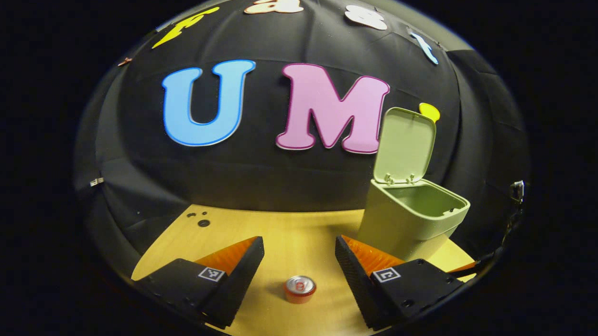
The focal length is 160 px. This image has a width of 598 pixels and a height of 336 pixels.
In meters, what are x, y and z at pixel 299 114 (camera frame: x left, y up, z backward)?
(0.000, 0.177, -0.423)

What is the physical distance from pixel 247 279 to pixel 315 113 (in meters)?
0.45

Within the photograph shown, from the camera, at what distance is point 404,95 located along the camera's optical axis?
407mm

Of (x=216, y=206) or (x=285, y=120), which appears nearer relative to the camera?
(x=285, y=120)

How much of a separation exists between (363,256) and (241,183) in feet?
1.61

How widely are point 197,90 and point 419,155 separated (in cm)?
67.7

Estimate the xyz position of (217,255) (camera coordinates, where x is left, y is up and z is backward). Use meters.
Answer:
(0.068, -0.083, -0.094)

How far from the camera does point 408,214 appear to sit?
0.18 m

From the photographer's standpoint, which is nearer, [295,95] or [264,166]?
[295,95]

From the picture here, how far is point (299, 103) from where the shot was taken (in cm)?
40.9

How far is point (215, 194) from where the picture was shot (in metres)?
0.54

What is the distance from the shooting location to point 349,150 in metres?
0.49

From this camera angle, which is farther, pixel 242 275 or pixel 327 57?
pixel 327 57

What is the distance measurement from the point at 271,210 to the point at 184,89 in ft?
2.04

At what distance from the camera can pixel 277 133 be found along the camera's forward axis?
17.49 inches

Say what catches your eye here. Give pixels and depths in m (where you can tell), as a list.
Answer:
- can (299, 288)
- lid (404, 145): 0.302 m

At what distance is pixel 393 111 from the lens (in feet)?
0.89

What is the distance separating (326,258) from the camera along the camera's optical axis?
1.262ft
